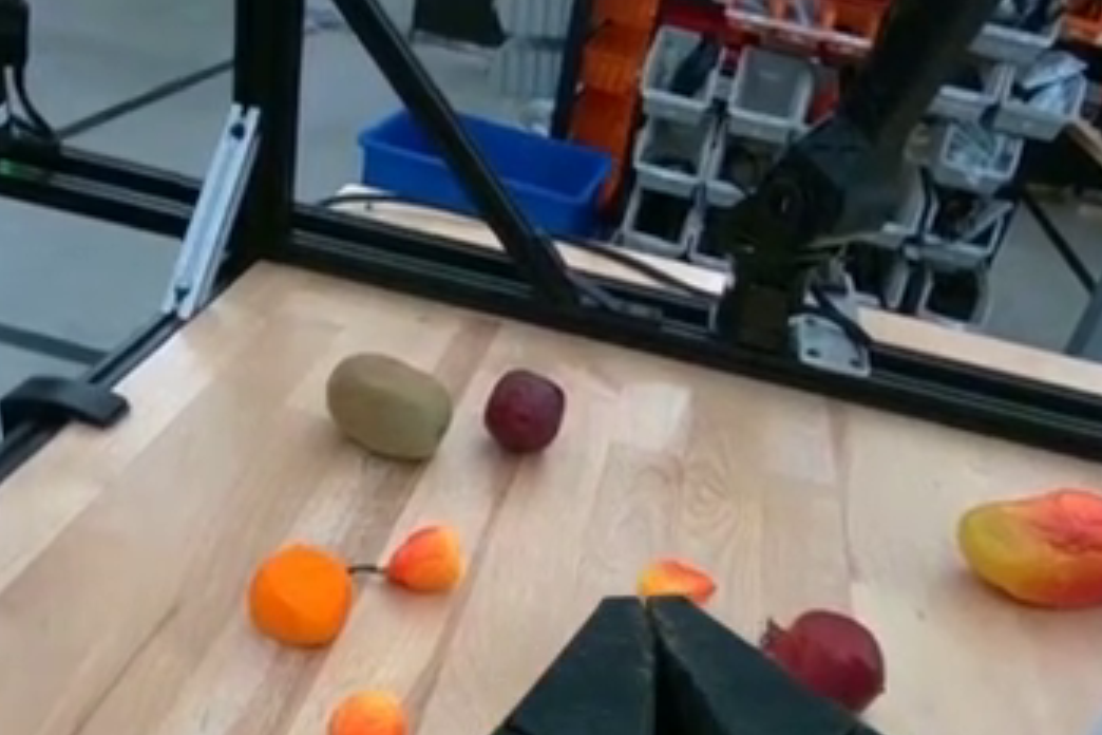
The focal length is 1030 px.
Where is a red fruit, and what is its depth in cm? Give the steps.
Position in the image: (828, 651)
Opposite edges: (792, 625), (881, 691)
Size in the image = √((881 - 792)² + (691 - 625)²) = 111 px
Actual size ≈ 4.6 cm
Depth = focal length · actual size / size in the image = 1030 · 4.6 / 111 = 42.7 cm
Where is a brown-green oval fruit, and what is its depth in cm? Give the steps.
Position in the image: (384, 397)
Opposite edges: (328, 380), (444, 431)
Size in the image = √((444 - 328)² + (431 - 380)²) = 127 px
Actual size ≈ 6.9 cm
Depth = focal length · actual size / size in the image = 1030 · 6.9 / 127 = 56.0 cm
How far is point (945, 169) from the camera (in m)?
2.13
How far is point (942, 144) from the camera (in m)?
2.12
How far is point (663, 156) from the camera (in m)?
2.46
